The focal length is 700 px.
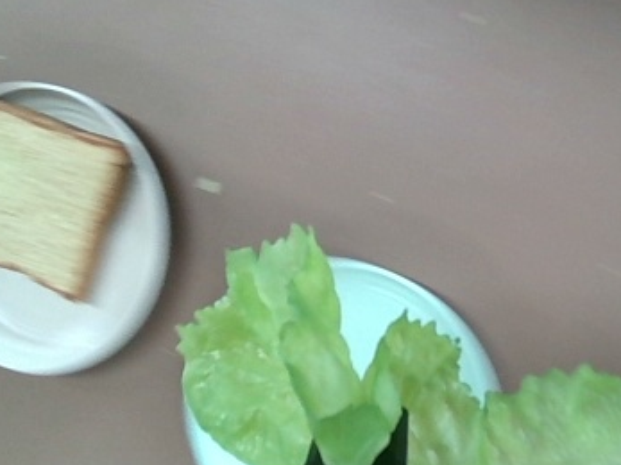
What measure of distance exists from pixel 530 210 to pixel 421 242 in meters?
0.071

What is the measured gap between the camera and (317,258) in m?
0.138

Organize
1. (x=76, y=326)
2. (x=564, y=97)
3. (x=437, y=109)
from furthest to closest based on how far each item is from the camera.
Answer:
(x=76, y=326), (x=437, y=109), (x=564, y=97)

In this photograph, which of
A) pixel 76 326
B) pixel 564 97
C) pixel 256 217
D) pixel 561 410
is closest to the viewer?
pixel 561 410

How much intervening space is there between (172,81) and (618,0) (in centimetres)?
29.5

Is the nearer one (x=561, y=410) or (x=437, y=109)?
(x=561, y=410)

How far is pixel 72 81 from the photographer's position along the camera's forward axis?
511 millimetres

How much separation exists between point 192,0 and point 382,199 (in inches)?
7.39

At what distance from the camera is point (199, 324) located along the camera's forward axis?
171 mm

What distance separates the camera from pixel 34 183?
486 millimetres

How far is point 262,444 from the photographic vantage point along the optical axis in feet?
0.475

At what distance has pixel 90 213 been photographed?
0.482 m

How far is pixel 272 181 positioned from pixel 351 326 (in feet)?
0.356

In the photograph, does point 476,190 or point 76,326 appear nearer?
point 476,190

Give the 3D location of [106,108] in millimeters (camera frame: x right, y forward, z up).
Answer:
(-140, 503, 87)

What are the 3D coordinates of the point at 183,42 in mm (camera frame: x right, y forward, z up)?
(-85, 481, 130)

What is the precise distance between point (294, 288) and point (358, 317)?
312mm

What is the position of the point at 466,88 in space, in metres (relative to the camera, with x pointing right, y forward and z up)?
(0.096, 0.418, 0.090)

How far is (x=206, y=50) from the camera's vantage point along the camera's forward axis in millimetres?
476

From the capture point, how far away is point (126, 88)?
19.59 inches

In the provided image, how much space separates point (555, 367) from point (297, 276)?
0.324 m

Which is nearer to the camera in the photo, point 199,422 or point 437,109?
point 199,422

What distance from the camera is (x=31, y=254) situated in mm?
501
